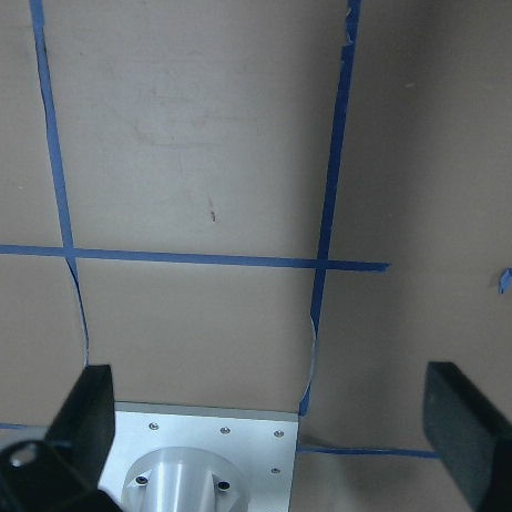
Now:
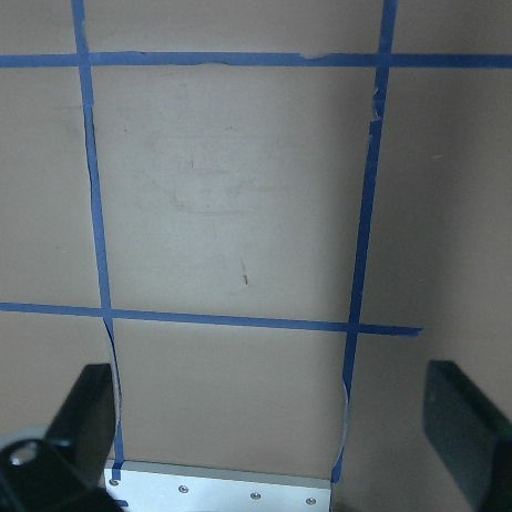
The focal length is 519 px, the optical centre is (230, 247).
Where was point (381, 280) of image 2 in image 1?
[351, 215]
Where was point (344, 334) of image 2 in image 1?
[312, 270]
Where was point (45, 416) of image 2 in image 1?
[10, 358]
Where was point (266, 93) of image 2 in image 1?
[232, 13]
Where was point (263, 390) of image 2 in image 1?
[231, 328]
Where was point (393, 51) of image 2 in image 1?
out of view
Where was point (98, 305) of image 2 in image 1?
[59, 244]
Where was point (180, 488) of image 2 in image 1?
[150, 425]
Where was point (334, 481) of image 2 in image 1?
[301, 414]
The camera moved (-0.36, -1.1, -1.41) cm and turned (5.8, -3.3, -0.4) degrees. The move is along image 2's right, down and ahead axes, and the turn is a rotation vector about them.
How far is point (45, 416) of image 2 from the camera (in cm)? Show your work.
In image 1: (10, 358)
Lens distortion: small
Without the rotation = (10, 358) rotated by (-5.8, 3.3, 0.4) degrees = (38, 410)
Disparity in x = 38 - 45 = -7 px, too small to triangulate
Depth by eye ≈ 56.6 cm
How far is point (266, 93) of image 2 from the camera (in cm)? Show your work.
In image 1: (232, 13)
Lens distortion: small
Without the rotation = (232, 13) rotated by (-5.8, 3.3, 0.4) degrees = (263, 73)
Disparity in y = 73 - 93 = -20 px
Pixels from centre = 73 - 247 = -174 px
Depth = (focal length * move down - pixels from centre * move ahead) / disparity = (519 * (-1.1) - (-174) * (-1.41)) / (-20) = (-570.9 - 245.34) / (-20) = -816.24 / (-20) = 40.8 cm
